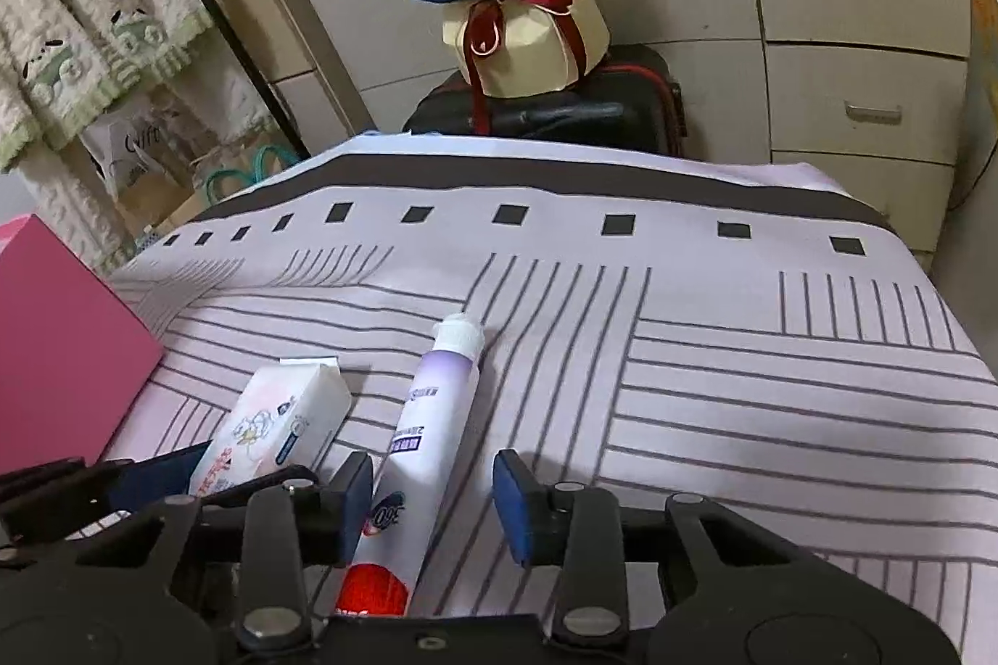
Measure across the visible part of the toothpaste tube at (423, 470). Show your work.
Real size ≈ 2.0 cm
Edges: (385, 458), (448, 479)
Size in the image = √((448 - 385)² + (479 - 458)²) = 66 px
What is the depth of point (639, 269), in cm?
21.1
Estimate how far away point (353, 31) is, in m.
0.826
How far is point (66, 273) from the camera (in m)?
0.226
